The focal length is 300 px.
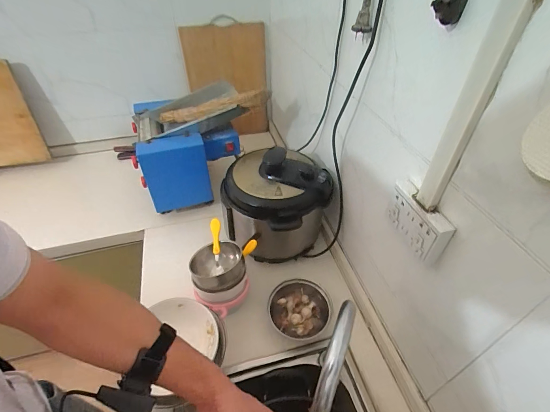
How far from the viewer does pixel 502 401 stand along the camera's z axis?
1.331ft

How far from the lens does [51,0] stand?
908 mm

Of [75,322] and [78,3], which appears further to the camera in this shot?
[78,3]

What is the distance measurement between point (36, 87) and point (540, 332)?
4.860ft

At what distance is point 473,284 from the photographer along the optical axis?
422mm

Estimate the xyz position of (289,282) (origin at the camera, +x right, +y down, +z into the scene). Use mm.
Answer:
(39, 199, 783)

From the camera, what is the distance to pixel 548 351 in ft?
1.093

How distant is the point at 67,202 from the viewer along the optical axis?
1.200m

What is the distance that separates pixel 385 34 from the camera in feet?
1.745

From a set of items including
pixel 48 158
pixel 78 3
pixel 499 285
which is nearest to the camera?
pixel 499 285

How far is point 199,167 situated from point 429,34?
66.5cm

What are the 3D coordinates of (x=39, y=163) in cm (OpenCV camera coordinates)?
(-93.4, -16.7, 119.2)

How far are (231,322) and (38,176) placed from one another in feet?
3.325

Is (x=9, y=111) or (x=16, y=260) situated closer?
(x=16, y=260)

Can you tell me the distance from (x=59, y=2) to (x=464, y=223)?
1218 millimetres

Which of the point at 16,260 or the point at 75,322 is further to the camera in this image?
the point at 75,322

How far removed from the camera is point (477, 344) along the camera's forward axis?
43.2 centimetres

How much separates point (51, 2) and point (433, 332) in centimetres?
133.3

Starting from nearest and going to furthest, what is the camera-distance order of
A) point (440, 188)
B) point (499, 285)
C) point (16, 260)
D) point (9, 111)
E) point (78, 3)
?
point (16, 260) < point (499, 285) < point (440, 188) < point (78, 3) < point (9, 111)

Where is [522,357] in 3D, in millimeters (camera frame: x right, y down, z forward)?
(301, 184, 365)

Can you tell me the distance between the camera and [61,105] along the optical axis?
116.8 cm

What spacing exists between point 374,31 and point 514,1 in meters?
0.265

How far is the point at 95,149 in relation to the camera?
49.06 inches
